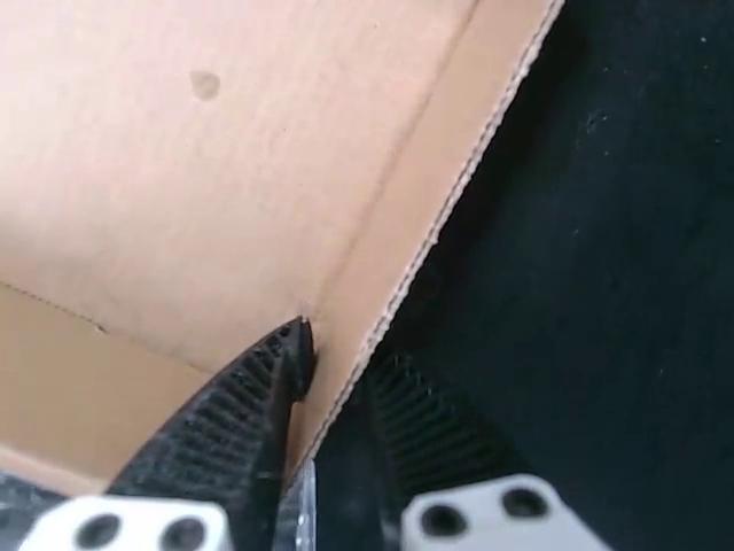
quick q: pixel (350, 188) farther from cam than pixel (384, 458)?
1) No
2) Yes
2
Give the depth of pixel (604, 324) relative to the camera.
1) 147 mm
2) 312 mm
1
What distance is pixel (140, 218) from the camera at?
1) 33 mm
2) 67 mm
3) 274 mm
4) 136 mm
4
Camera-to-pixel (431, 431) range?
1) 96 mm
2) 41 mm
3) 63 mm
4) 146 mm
1
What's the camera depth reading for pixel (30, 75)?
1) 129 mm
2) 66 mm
1
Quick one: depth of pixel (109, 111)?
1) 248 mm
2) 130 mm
2
